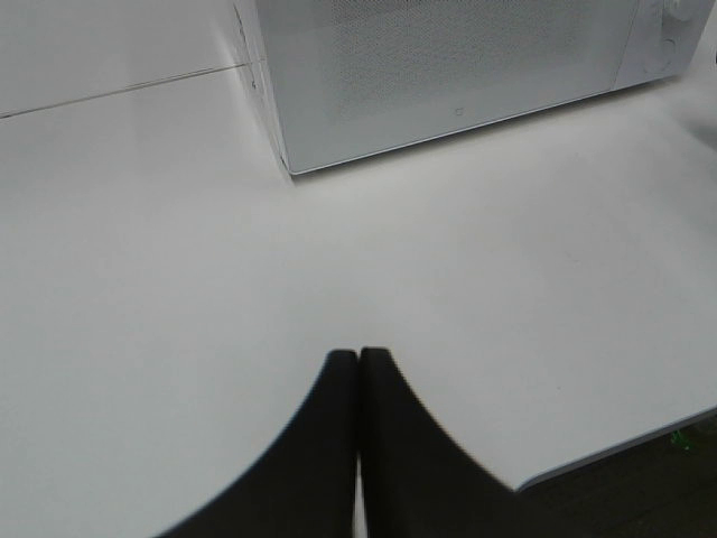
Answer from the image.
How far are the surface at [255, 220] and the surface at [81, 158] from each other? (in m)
0.232
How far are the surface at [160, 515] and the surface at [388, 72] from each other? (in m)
0.374
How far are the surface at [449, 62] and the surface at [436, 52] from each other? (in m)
0.019
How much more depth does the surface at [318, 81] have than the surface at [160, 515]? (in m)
0.119
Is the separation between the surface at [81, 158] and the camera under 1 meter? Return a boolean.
True
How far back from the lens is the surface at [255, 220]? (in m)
0.516
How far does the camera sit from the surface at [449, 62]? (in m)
0.493
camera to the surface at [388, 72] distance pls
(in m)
0.479
